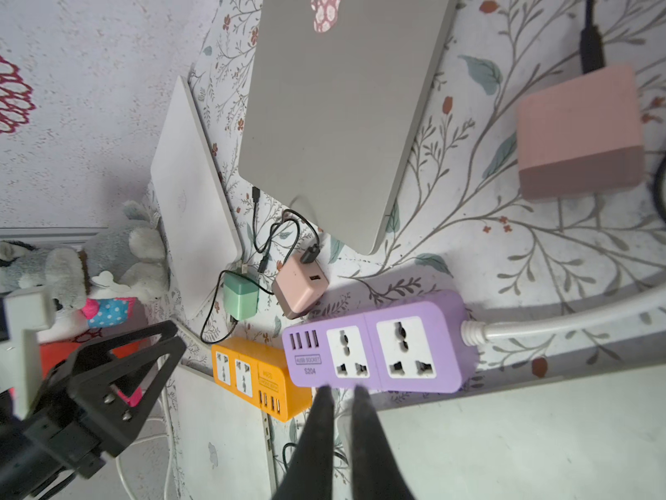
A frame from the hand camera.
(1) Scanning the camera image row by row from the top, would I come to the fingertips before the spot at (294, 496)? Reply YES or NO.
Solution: YES.
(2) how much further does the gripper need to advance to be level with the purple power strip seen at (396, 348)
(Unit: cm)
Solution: 6.9 centimetres.
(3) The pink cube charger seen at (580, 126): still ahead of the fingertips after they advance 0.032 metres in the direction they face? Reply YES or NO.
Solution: YES.
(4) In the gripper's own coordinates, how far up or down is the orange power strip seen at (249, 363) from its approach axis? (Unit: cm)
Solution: 15.3 centimetres down.
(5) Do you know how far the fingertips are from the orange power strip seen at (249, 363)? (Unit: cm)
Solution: 23.9 centimetres.
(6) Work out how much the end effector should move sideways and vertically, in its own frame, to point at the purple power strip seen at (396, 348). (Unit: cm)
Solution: 3.4 centimetres right and 4.5 centimetres down.
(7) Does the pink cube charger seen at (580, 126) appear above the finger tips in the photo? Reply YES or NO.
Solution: YES.
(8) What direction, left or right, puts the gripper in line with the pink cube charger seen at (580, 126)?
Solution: Right.
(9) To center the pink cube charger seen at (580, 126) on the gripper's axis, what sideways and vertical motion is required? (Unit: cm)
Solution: 9.9 centimetres right and 7.7 centimetres up.
